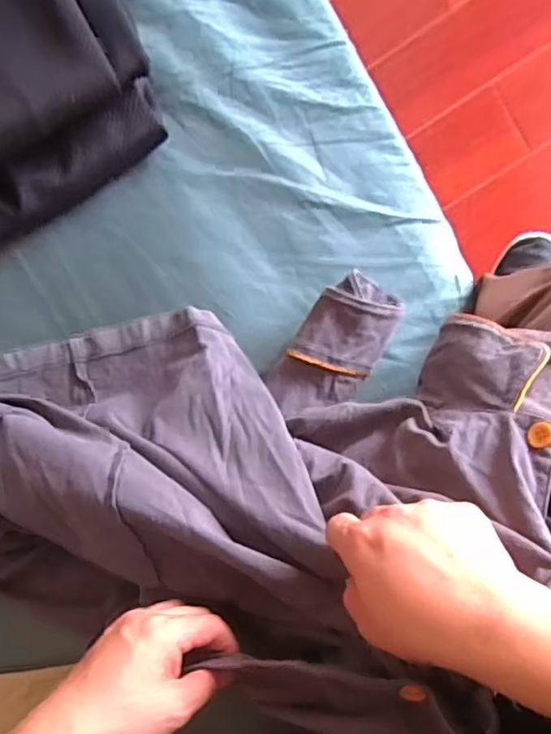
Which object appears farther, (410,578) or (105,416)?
(105,416)

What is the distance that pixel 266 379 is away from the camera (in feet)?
1.609

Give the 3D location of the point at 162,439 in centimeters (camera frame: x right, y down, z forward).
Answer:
(-7.8, 6.1, 44.3)

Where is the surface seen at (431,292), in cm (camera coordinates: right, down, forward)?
(13.1, -4.7, 53.4)

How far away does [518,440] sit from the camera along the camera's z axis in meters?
0.359

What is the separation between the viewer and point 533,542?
0.317 metres

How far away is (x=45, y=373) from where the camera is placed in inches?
20.85

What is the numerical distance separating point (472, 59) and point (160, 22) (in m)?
0.635

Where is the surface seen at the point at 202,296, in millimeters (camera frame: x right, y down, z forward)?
(-53, -39, 527)

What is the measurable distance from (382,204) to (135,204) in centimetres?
19.7

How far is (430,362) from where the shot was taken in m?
0.455

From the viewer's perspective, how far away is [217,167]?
56.3 cm

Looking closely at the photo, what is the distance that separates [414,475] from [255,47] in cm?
37.5

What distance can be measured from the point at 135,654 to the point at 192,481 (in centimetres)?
13.1

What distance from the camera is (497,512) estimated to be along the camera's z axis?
0.340 meters

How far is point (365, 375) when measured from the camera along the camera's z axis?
0.489 meters

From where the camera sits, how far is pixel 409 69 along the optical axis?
1.078 metres

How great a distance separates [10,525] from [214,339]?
205 mm

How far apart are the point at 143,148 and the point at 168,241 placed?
0.064m
